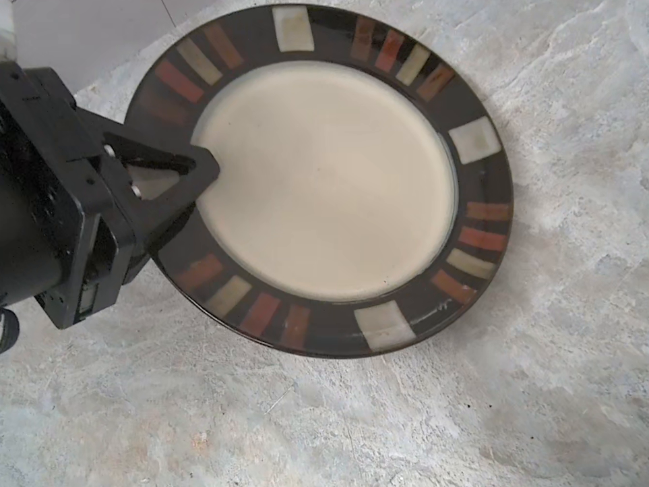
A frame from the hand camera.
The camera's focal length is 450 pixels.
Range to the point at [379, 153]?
about 299 millimetres
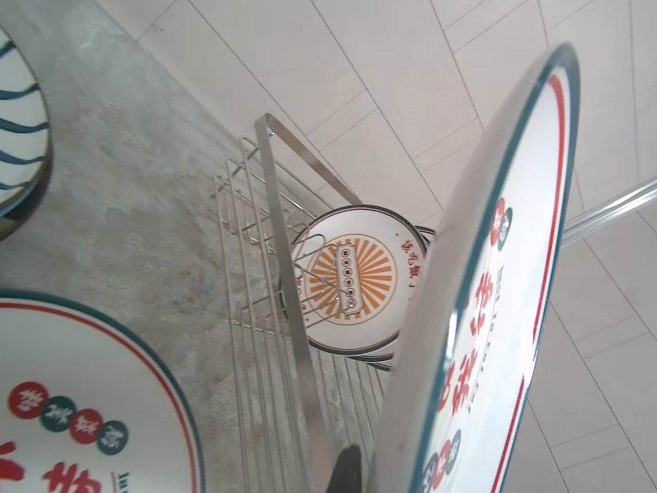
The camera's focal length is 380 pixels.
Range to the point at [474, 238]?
about 76 millimetres
